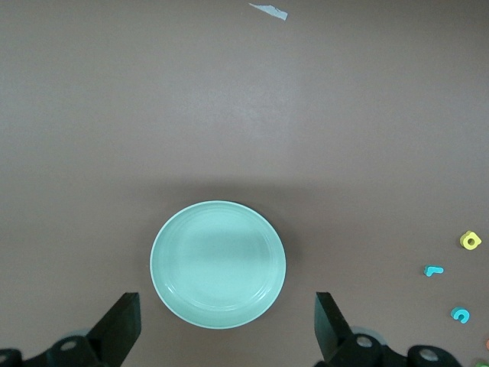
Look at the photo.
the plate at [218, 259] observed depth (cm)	45.3
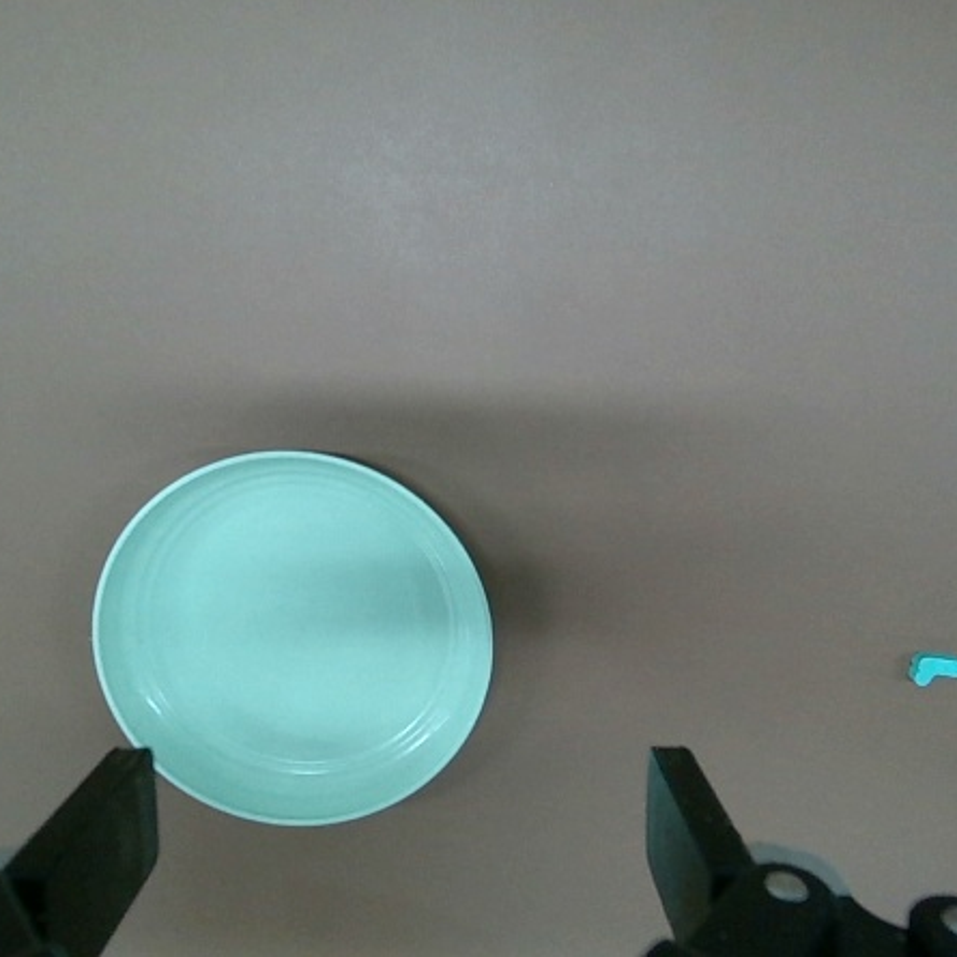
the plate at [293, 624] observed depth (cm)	43.2
